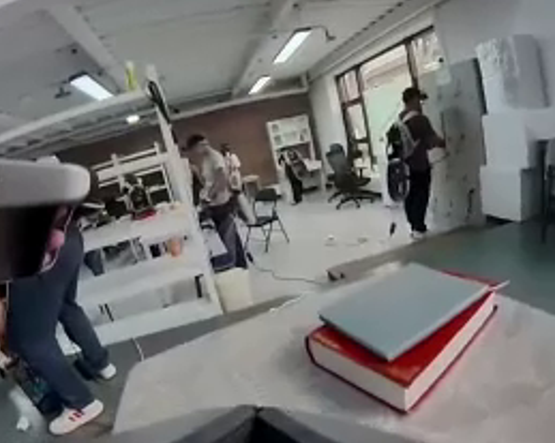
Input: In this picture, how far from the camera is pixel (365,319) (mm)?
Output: The depth is 434 millimetres.
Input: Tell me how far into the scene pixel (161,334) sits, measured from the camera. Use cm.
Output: 198.9 centimetres.
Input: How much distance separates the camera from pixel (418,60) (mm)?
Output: Around 4139 millimetres.
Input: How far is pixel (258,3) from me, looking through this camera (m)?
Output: The depth is 3.032 metres.
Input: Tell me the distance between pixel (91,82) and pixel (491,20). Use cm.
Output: Somewhere around 419.1 centimetres.
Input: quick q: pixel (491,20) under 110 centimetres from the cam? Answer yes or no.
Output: No.
